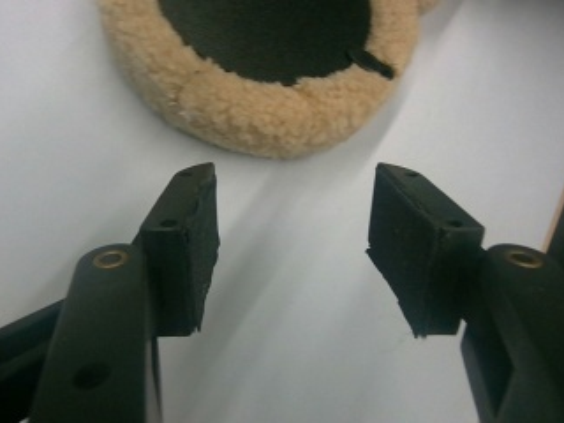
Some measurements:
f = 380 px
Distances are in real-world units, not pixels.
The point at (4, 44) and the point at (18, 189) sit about 0.060 m from each other.
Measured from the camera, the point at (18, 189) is 0.131 m away.
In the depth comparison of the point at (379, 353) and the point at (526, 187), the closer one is the point at (379, 353).
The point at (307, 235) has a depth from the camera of 0.156 m.
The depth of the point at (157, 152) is 0.149 m.
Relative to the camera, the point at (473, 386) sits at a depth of 0.074 m.
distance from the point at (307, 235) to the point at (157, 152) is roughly 0.068 m
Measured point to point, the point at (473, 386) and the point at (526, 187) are 0.157 m apart.
